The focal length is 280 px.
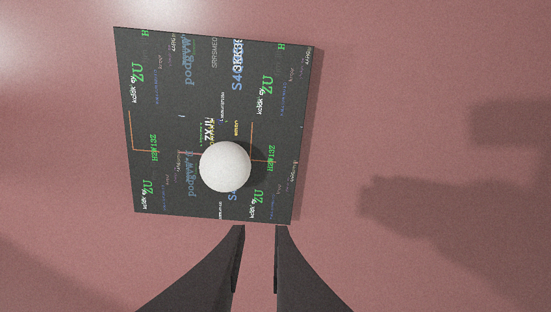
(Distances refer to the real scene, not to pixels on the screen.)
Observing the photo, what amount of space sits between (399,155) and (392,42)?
0.344ft

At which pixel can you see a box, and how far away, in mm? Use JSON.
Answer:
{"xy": [206, 109], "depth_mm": 240}

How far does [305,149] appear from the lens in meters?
0.28

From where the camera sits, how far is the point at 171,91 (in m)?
0.23

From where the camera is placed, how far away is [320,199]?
296mm

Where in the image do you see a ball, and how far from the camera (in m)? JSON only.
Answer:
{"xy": [225, 166], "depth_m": 0.216}

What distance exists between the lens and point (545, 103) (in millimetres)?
256

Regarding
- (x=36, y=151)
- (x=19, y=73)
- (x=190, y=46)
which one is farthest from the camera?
(x=36, y=151)

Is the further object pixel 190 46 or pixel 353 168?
pixel 353 168

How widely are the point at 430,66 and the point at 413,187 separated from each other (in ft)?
0.39

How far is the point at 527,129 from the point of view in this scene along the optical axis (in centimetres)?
26.5

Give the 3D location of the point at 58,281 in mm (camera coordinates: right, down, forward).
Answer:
(-265, 152, 343)

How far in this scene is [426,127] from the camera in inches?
10.44

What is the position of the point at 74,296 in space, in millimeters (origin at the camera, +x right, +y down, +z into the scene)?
(-252, 176, 353)

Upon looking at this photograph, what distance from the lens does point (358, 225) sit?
1.011ft

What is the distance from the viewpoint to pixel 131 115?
24.3 cm

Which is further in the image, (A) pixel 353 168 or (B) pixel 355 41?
(A) pixel 353 168

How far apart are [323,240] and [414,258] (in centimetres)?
10.9

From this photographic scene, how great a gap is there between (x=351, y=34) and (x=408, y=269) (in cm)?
27.0
